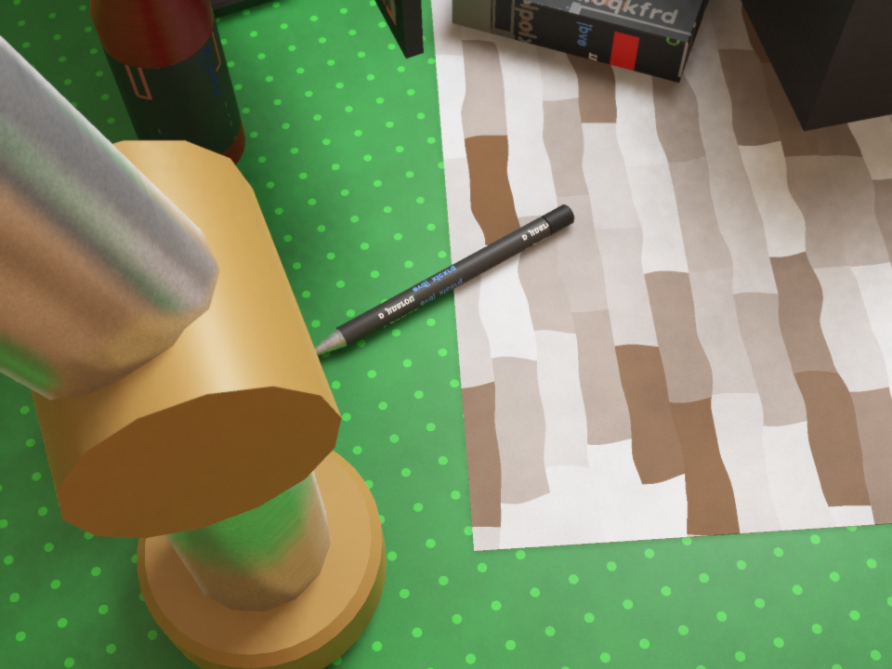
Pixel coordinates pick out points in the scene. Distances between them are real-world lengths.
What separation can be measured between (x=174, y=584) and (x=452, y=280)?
0.609 feet

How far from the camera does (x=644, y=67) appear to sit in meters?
0.60

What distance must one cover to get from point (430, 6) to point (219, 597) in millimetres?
351

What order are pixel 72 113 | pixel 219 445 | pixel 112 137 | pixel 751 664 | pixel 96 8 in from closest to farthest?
pixel 72 113, pixel 219 445, pixel 751 664, pixel 96 8, pixel 112 137

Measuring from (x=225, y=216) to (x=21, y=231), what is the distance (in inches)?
3.38

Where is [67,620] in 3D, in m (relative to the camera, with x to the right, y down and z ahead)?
(-0.153, 0.115, 0.468)

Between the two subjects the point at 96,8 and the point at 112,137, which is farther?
the point at 112,137

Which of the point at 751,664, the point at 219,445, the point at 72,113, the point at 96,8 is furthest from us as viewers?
the point at 96,8

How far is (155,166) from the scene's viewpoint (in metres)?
0.30

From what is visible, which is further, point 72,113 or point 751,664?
point 751,664

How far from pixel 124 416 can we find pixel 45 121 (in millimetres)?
72

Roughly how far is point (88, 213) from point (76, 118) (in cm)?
2.1

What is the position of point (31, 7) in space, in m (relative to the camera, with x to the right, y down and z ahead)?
(-0.227, -0.179, 0.636)

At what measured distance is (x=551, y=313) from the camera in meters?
0.53

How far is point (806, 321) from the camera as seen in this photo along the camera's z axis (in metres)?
0.53

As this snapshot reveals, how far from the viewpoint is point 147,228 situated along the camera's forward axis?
0.829 feet

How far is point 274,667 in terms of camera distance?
0.43 m

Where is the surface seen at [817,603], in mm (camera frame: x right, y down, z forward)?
(149, 108, 467)

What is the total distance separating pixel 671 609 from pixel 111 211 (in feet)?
1.01

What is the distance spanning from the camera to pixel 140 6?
0.48 meters

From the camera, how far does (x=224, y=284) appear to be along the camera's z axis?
283 mm

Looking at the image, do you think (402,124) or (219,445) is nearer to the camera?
(219,445)

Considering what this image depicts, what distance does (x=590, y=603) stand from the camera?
0.47 m
